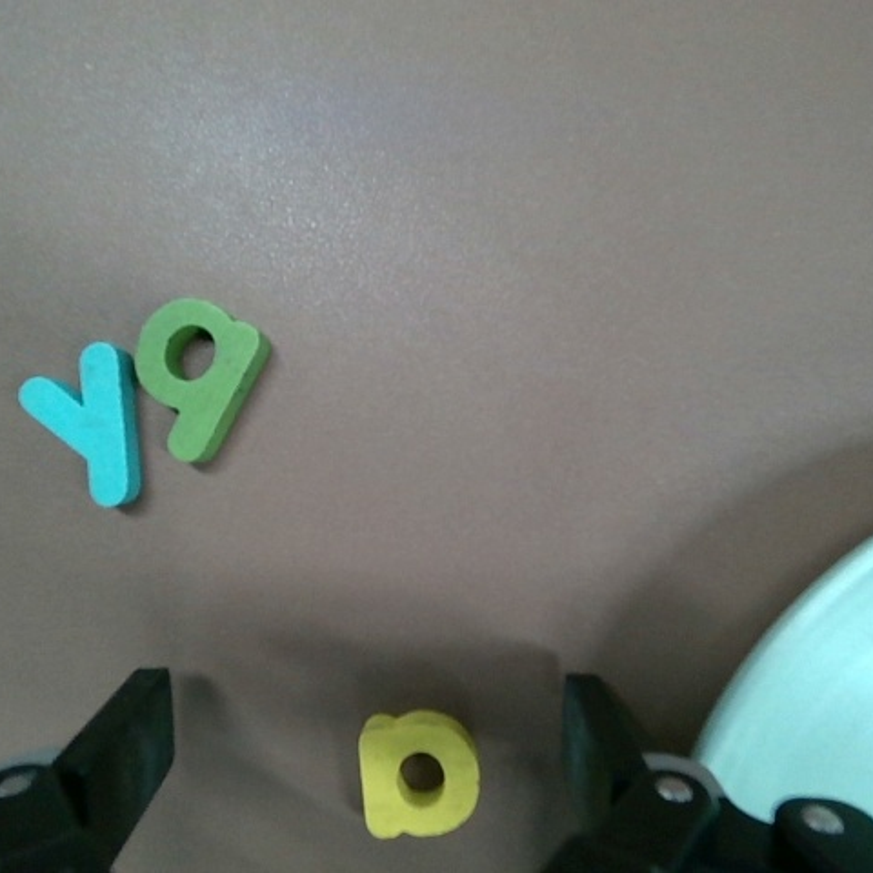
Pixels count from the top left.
**Question:** check: width of the yellow letter < 0.01m?
**Answer:** No

